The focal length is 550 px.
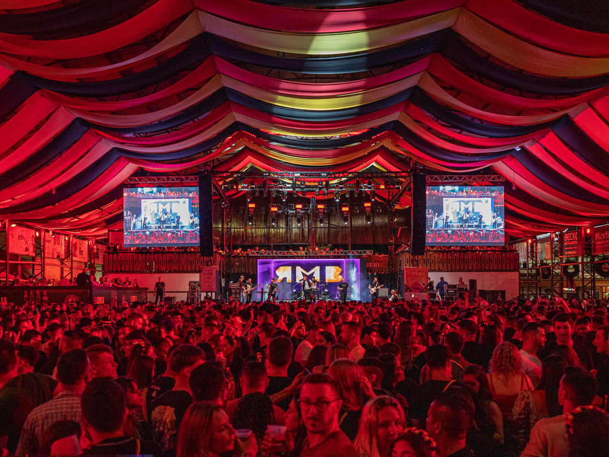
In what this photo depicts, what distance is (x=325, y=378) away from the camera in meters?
2.51

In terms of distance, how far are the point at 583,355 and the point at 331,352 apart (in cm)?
292

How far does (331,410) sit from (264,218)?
95.2 ft

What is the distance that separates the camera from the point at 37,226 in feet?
72.8

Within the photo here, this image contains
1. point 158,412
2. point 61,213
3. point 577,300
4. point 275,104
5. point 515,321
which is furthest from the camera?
point 61,213

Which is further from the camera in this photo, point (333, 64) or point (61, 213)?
point (61, 213)

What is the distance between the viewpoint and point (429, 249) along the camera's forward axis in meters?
25.6

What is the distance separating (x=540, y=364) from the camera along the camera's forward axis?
510 cm

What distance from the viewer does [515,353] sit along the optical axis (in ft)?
13.3

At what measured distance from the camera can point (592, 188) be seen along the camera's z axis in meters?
15.3

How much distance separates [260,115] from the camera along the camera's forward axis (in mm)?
13787

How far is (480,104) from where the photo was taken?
1607 centimetres

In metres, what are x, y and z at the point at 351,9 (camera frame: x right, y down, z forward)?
(0.71, -3.30, 8.26)

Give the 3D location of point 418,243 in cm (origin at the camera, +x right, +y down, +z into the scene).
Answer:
(374, 51, 1797)

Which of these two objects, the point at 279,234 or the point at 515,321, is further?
the point at 279,234

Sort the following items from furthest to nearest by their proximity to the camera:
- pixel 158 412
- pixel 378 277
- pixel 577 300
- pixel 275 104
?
pixel 378 277, pixel 577 300, pixel 275 104, pixel 158 412

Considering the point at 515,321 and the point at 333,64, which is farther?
the point at 333,64

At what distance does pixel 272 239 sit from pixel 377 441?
94.2 ft

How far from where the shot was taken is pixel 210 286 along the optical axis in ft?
64.9

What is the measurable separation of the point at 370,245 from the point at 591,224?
13.1 m

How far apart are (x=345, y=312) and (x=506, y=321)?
2.19m

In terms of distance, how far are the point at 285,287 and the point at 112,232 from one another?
8801 millimetres

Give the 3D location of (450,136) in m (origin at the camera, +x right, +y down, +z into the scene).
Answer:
(3.79, -2.41, 14.26)
